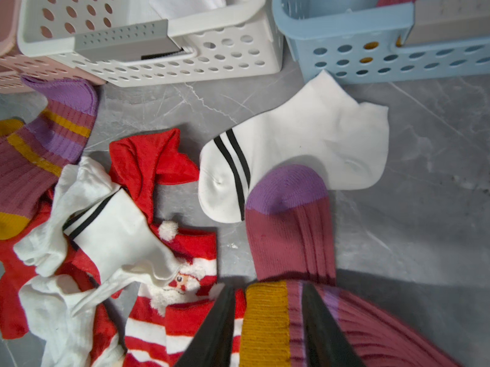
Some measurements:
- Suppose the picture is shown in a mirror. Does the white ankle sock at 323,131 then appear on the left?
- yes
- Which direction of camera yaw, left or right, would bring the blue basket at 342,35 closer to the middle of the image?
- right
